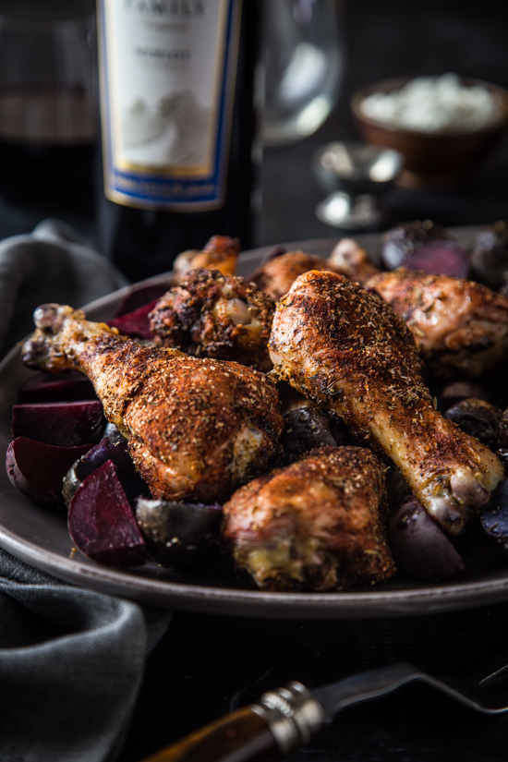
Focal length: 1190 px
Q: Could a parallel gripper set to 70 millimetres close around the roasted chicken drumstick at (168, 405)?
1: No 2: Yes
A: 2
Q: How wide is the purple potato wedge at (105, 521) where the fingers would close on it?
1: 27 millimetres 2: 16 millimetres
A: 1
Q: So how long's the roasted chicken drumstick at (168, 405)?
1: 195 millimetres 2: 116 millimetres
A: 2
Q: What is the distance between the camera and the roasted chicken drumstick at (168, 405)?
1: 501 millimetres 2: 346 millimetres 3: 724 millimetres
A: 1
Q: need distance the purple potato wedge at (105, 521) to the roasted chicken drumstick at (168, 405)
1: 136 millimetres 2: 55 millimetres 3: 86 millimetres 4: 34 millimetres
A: 2
